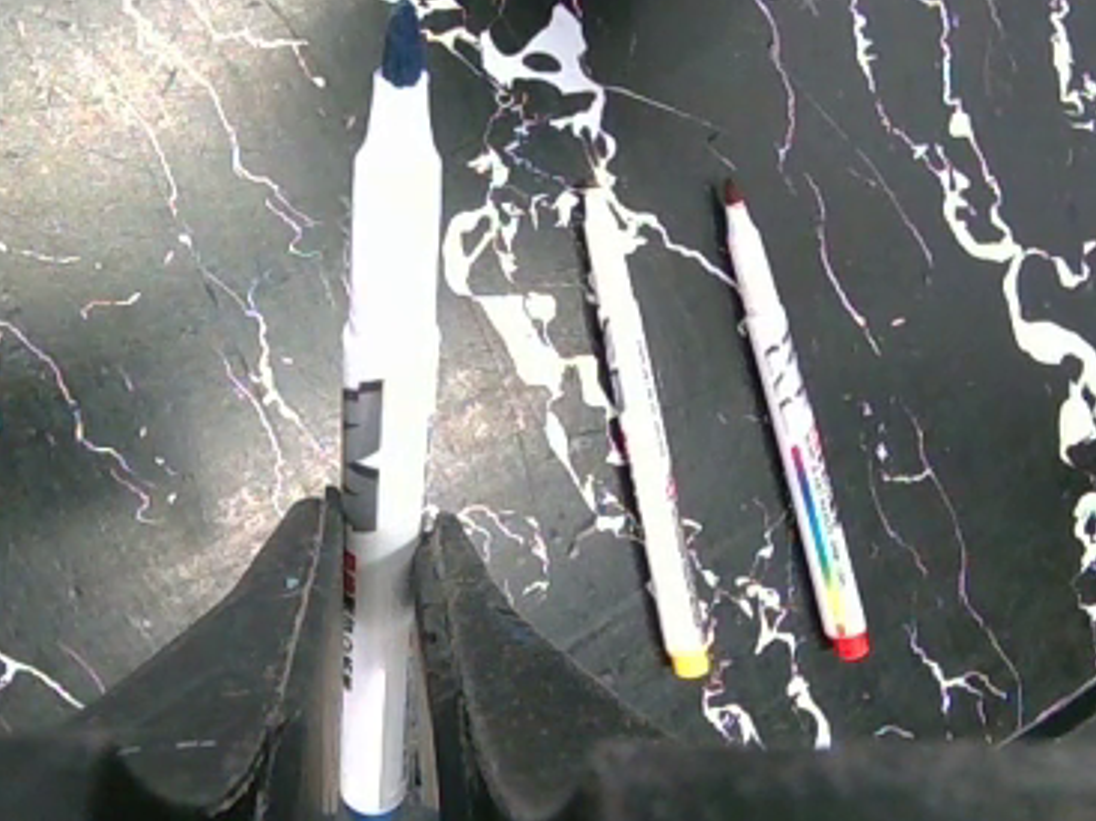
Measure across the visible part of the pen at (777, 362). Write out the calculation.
Physical size ≈ 13.2 cm
Edges: (731, 182), (852, 656)
Size in pixels = √((852 - 731)² + (656 - 182)²) = 489 px
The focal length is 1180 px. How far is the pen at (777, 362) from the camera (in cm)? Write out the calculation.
Distance = focal length × physical size / size in pixels = 1180 × 13.2 / 489 = 31.9 cm
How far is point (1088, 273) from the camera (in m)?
0.34
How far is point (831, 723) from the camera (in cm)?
32.8
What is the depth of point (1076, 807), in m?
0.03
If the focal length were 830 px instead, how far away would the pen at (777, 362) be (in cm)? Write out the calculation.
Distance = focal length × physical size / size in pixels = 830 × 13.2 / 489 = 22.4 cm
